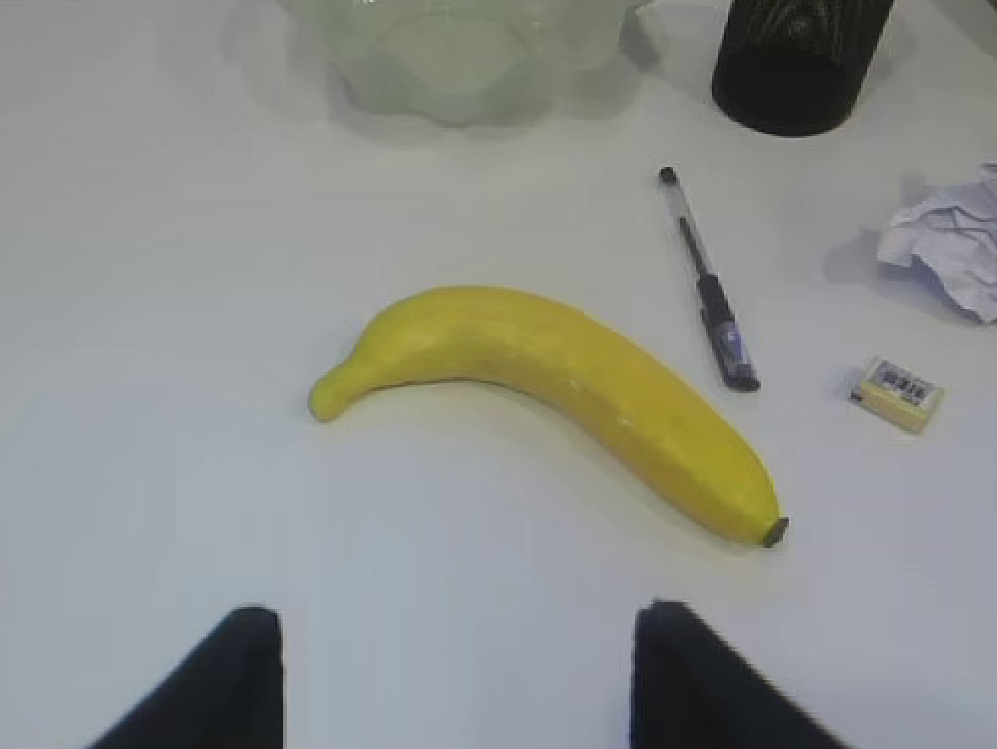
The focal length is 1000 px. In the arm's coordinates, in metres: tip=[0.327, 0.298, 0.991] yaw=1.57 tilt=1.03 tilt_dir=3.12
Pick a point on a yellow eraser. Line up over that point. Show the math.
Yellow eraser: at (900, 393)
Where the gripper would land: below the picture
Error right in the picture ≈ 0.201 m
Error up in the picture ≈ 0.222 m
Picture right, in the arm's axes = (cos(yaw), sin(yaw)) = (cos(1.57), sin(1.57)) = (0.001, 1.000)
Picture up, in the arm's axes = (-sin(yaw), cos(yaw)) = (-1.000, 0.001)
Move = error right × picture right + error up × picture up = 0.201 × (0.001, 1.000) + 0.222 × (-1.000, 0.001) = (-0.222, 0.201) m
Target = tip + move = (0.327, 0.298) + (-0.222, 0.201) = (0.105, 0.499) m
Length of the move = √((-0.222)² + 0.201²) = 0.299 m
Lined up before moving (within 0.02 m)? 0.299 ≥ 0.02, so no
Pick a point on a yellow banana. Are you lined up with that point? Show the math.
Yellow banana: at (570, 385)
Where the gripper would land: below the picture
Error right in the picture ≈ 0.058 m
Error up in the picture ≈ 0.211 m
Picture right, in the arm's axes = (cos(yaw), sin(yaw)) = (cos(1.57), sin(1.57)) = (0.001, 1.000)
Picture up, in the arm's axes = (-sin(yaw), cos(yaw)) = (-1.000, 0.001)
Move = error right × picture right + error up × picture up = 0.058 × (0.001, 1.000) + 0.211 × (-1.000, 0.001) = (-0.211, 0.058) m
Target = tip + move = (0.327, 0.298) + (-0.211, 0.058) = (0.116, 0.356) m
Length of the move = √((-0.211)² + 0.058²) = 0.219 m
Lined up (within 0.02 m)? 0.219 ≥ 0.02, so no
